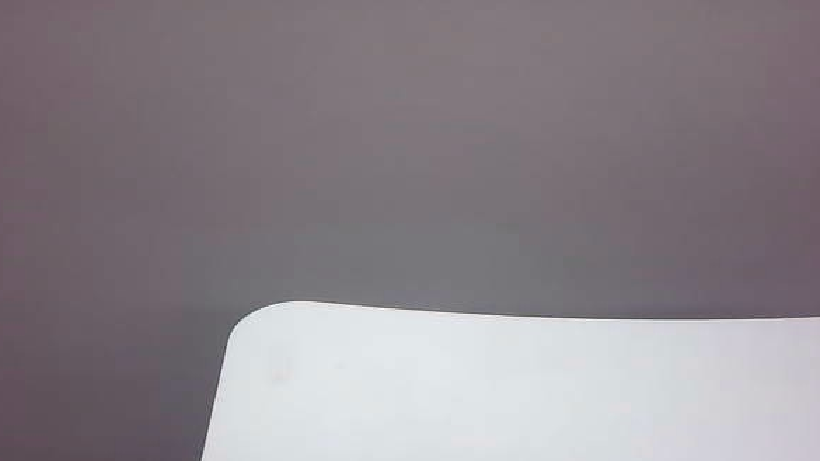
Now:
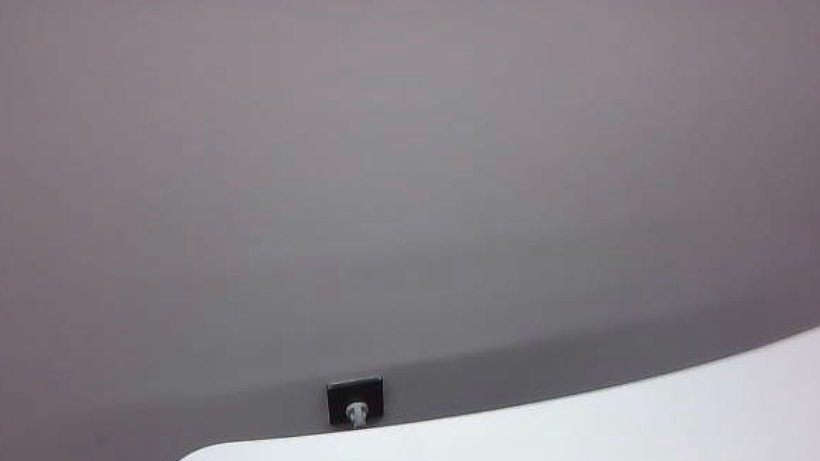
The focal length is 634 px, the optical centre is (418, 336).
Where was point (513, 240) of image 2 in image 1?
[633, 182]
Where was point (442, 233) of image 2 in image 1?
[557, 161]
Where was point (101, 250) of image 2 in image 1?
[214, 125]
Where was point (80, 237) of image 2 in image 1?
[196, 108]
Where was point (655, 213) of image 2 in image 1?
[796, 176]
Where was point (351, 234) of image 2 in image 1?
[461, 148]
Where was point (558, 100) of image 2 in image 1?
[710, 23]
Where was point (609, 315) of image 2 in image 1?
[724, 290]
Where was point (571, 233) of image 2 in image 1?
[698, 184]
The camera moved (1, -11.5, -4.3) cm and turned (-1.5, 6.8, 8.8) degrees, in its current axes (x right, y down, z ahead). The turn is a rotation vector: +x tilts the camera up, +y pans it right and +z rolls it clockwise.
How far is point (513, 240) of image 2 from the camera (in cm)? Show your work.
Same point in image 1: (633, 182)
Lens distortion: small
With the camera's turn undone = (633, 182) rotated by (1.5, -6.8, -8.8) degrees = (527, 144)
Shift in y = 144 - 240 = -96 px
Pixels from centre = 144 - 336 = -192 px
Depth = (focal length · move down - pixels from centre · move ahead) / shift = (634 · (-11.5) - (-192) · (-4.3)) / (-96) = (-7291 - 825.6) / (-96) = -8116.6 / (-96) = 84.5 cm
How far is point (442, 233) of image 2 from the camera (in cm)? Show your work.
Same point in image 1: (557, 161)
Lens distortion: small
With the camera's turn undone = (557, 161) rotated by (1.5, -6.8, -8.8) degrees = (452, 133)
Shift in y = 133 - 233 = -100 px
Pixels from centre = 133 - 336 = -203 px
Depth = (focal length · move down - pixels from centre · move ahead) / shift = (634 · (-11.5) - (-203) · (-4.3)) / (-100) = (-7291 - 872.9) / (-100) = -8163.9 / (-100) = 81.6 cm
